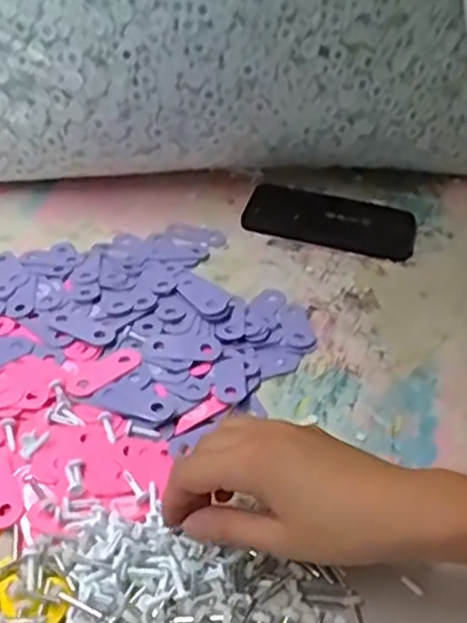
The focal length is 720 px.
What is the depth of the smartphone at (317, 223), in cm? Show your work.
Edge pixels: (246, 204), (414, 240)
True size across the view ~ 17.0 cm
Apparent size = sqrt((414 - 246)**2 + (240 - 204)**2) = 172 px
Distance = focal length * true size / apparent size = 720 * 17.0 / 172 = 71.2 cm
